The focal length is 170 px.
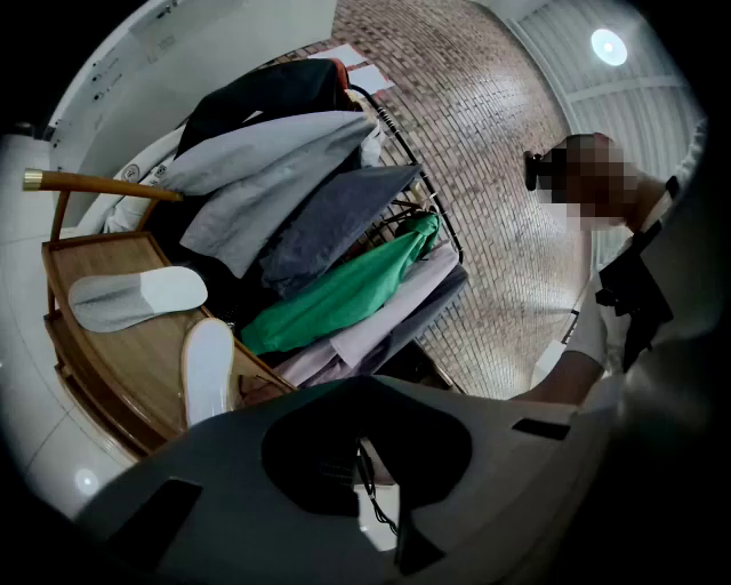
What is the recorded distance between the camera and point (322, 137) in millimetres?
347

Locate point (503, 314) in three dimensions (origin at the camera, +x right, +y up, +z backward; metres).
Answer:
(1.315, -0.230, -1.325)

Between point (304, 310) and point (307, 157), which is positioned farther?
point (304, 310)

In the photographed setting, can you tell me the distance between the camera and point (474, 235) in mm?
1024

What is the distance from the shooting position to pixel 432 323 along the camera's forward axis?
44.74 inches

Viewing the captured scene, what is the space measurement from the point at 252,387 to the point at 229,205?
0.465 metres

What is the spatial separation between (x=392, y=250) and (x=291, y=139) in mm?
388

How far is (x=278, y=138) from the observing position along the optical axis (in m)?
0.308

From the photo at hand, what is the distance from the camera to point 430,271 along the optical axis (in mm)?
517

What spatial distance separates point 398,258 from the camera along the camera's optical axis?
1.547ft

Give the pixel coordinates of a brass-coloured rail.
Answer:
(103, 184)

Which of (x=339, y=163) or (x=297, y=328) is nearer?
(x=339, y=163)

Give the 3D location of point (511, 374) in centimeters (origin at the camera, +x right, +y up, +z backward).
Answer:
(208.5, -117.5, -180.6)

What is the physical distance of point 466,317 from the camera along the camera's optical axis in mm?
1203

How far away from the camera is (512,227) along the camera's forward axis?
1.088 metres

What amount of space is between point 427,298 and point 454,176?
86.2 centimetres

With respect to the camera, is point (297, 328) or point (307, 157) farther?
point (297, 328)

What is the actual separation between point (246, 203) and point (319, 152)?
0.723 ft
